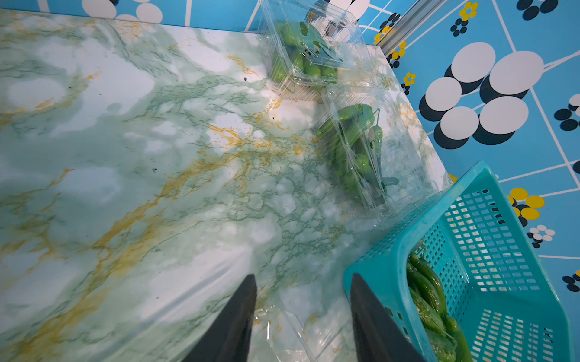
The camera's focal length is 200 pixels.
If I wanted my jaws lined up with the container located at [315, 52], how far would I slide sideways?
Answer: Right: 21 mm
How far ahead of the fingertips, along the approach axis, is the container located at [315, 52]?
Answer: 255 mm
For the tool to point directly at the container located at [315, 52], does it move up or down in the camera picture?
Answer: Up
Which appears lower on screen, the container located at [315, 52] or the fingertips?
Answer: The fingertips
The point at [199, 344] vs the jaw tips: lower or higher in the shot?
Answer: Lower
